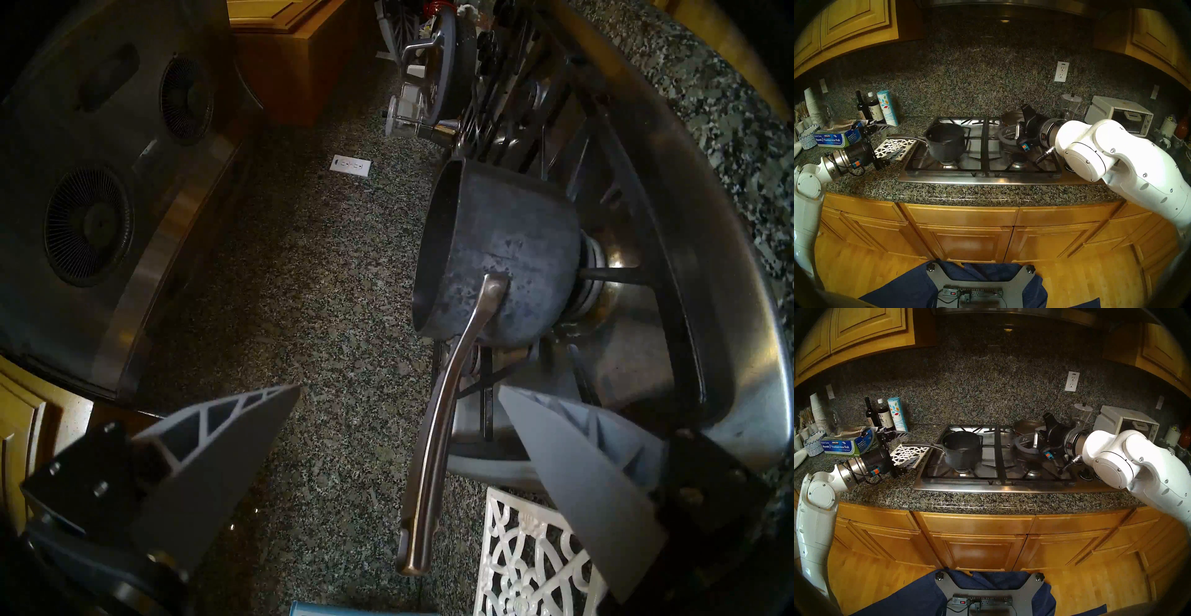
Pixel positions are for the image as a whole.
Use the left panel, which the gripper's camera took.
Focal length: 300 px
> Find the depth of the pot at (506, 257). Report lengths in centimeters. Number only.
18.2
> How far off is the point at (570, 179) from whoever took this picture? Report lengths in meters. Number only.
0.226
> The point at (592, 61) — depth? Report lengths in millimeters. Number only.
229
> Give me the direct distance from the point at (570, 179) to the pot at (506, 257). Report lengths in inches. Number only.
4.4
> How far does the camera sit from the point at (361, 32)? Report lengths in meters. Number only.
1.179
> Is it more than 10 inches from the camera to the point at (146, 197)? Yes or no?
yes
